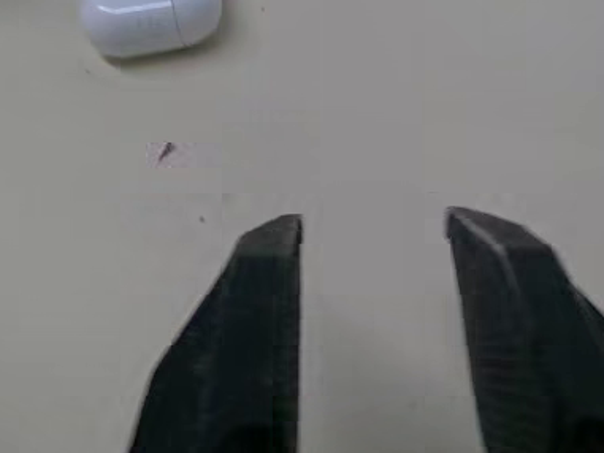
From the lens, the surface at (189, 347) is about 3 inches away.
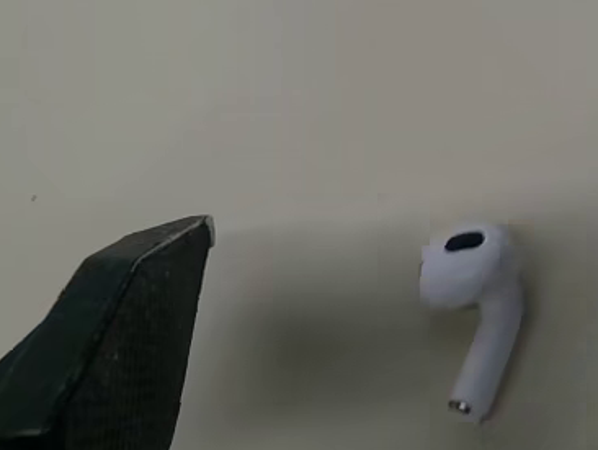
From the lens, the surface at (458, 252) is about 4 inches away.
